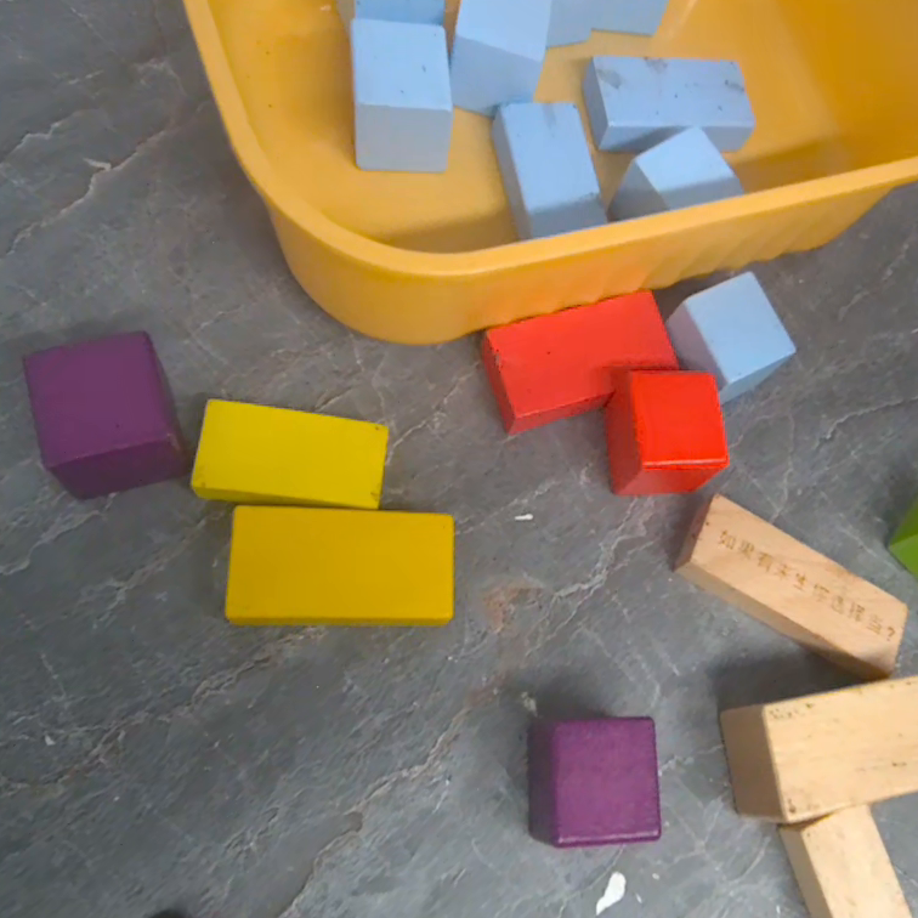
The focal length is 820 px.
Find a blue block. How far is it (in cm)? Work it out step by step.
Pixel: (394, 52)
Endpoints: (355, 97), (449, 93)
Apparent size = sqrt((449 - 355)^2 + (97 - 93)^2) = 94 px
Physical size: about 2.9 cm
Depth = focal length * physical size / apparent size = 820 * 2.9 / 94 = 25.3 cm
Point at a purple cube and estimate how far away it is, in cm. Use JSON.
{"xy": [94, 386], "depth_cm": 20.4}
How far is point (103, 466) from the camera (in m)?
0.21
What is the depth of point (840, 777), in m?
0.23
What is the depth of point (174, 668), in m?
0.22
